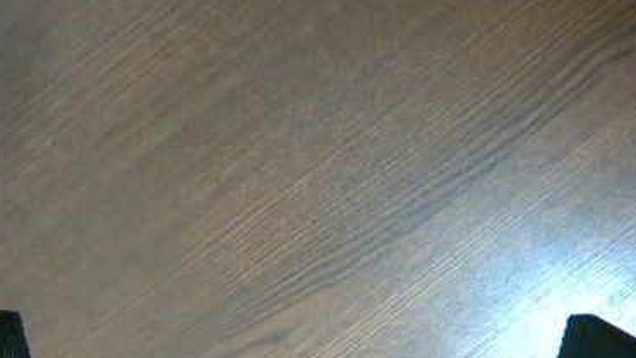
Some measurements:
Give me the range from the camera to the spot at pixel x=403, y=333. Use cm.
33.1 centimeters.

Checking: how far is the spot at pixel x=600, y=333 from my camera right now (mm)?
88 millimeters.

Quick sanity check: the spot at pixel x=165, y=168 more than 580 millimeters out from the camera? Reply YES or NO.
NO.

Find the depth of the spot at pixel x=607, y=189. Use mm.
338 millimeters.

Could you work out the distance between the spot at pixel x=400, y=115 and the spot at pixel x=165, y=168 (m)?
0.141 meters.

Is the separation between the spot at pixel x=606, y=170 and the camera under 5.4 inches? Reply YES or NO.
NO.

